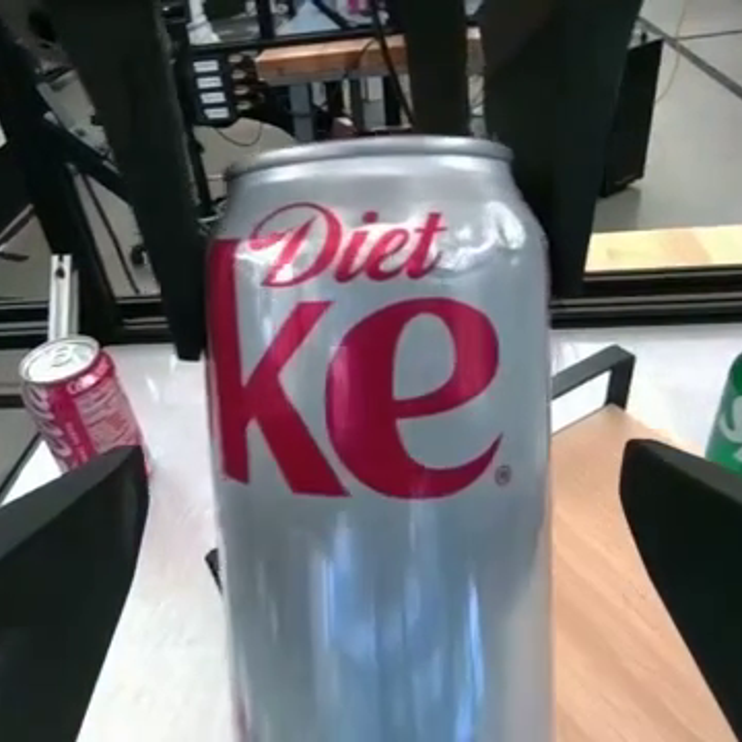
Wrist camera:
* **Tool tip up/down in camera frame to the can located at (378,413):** up
